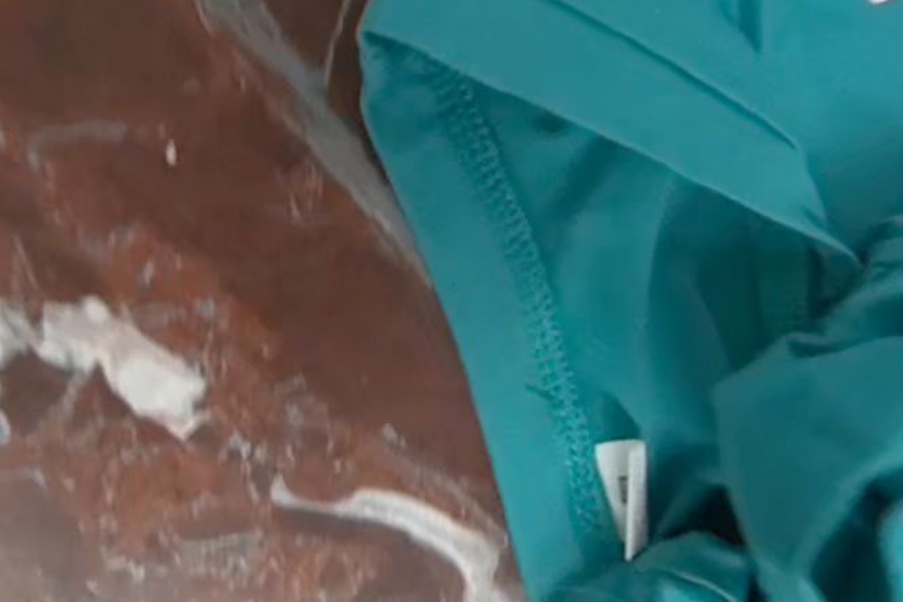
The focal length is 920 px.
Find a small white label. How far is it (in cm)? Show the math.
Pixel: (619, 456)
Endpoints: (619, 440), (632, 556)
Size in the image = √((632 - 619)² + (556 - 440)²) = 117 px
Real size ≈ 2.1 cm
Distance = focal length · real size / size in the image = 920 · 2.1 / 117 = 16.5 cm
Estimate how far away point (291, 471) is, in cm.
17.2
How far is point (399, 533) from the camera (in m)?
0.176
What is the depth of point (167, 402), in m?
0.167
